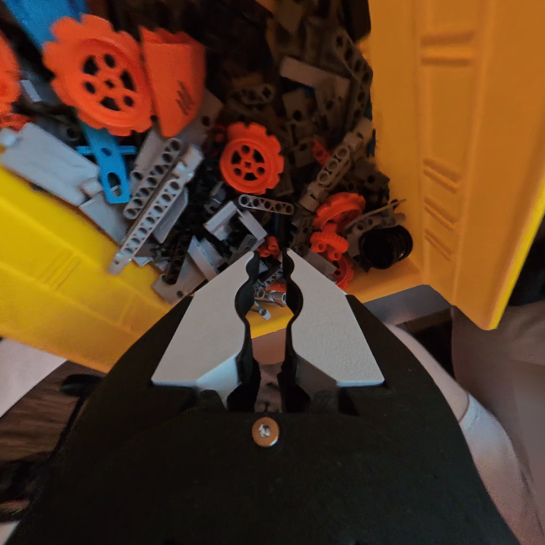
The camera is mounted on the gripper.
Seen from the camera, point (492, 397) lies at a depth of 0.269 m.
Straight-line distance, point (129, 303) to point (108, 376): 0.106 m.
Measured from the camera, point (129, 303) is 0.158 m away.
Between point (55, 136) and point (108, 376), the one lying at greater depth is point (55, 136).
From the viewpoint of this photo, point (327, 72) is 0.118 m away.
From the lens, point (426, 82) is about 0.089 m away.
